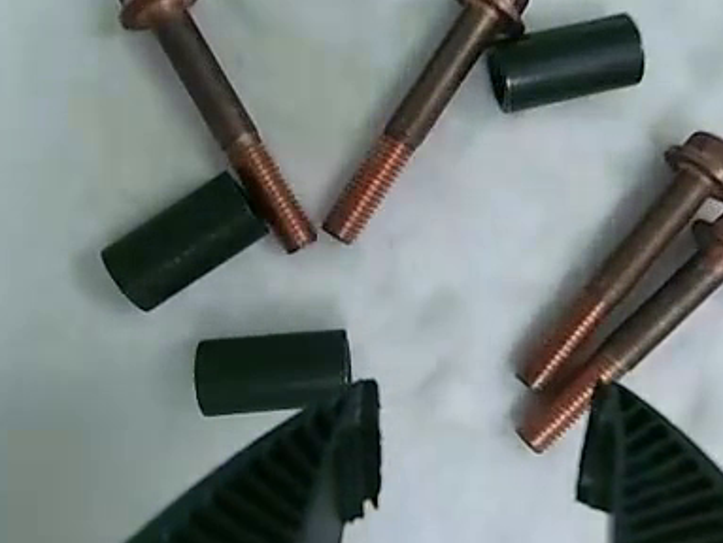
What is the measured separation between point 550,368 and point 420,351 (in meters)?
0.032

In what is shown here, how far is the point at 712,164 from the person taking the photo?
0.643 ft

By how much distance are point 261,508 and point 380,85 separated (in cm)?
13.6

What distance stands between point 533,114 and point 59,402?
0.137 m

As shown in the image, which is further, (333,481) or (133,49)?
(133,49)

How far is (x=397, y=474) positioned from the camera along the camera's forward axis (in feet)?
0.690

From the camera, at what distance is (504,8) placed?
205mm

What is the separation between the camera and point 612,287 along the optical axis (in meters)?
0.203

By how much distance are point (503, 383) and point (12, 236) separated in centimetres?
12.7

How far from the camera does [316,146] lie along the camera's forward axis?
21.7cm

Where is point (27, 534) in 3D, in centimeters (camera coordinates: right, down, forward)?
(-8.0, 6.4, 21.5)

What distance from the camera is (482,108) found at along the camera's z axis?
0.699ft

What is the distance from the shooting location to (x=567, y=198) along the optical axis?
0.210 m

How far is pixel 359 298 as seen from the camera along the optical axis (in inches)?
8.33

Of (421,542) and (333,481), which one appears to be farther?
(421,542)

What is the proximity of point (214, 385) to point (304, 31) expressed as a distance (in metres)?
0.092

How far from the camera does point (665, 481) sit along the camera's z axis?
10.2 cm

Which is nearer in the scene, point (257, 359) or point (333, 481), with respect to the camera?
point (333, 481)

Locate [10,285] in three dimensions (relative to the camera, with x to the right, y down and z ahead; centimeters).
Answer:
(-8.6, 0.4, 22.0)

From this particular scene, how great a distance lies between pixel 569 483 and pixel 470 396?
0.033 metres

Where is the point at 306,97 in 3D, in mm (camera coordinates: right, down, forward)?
(-14, -44, 218)
